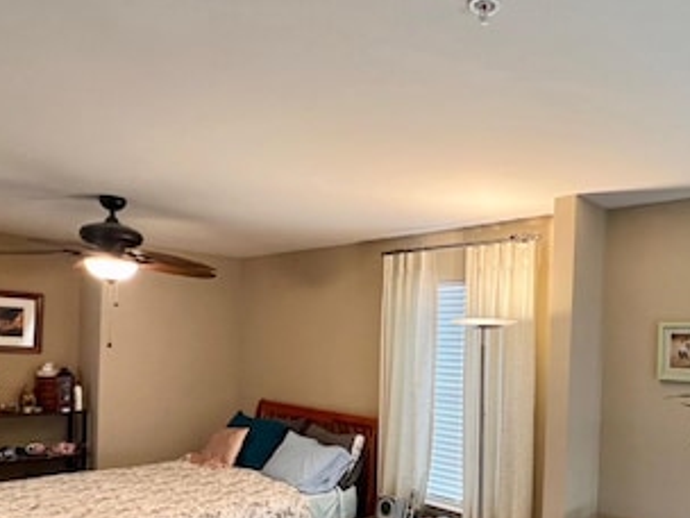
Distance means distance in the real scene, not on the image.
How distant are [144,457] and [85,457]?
419 mm

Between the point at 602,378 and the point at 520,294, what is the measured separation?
68 cm

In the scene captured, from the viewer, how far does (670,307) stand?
2.63 metres

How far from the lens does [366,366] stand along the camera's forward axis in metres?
4.38

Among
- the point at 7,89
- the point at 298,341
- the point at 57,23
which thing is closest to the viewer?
the point at 57,23

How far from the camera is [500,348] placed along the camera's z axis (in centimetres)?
320

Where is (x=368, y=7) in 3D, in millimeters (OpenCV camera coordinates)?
(84, -574, 1528)

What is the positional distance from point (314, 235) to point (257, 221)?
474 millimetres

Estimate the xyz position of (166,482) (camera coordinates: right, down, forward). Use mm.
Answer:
(-1142, 1527, 4098)

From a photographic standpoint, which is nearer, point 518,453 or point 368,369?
point 518,453

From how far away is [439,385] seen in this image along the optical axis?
12.2ft

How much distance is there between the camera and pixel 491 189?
2896 mm

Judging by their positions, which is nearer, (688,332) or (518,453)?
(688,332)

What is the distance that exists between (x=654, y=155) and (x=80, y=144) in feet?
7.68

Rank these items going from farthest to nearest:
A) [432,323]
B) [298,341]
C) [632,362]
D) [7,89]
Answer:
[298,341]
[432,323]
[632,362]
[7,89]

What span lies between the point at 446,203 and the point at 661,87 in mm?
1598

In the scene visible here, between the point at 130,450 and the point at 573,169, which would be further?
the point at 130,450

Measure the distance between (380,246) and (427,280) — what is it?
68cm

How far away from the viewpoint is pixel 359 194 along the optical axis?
10.5 feet

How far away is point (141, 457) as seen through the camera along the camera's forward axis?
528 centimetres

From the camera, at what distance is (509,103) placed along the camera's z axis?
1931 mm

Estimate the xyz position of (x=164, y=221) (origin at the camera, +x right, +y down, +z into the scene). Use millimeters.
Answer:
(-1111, -191, 4373)

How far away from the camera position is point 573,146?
7.32 ft
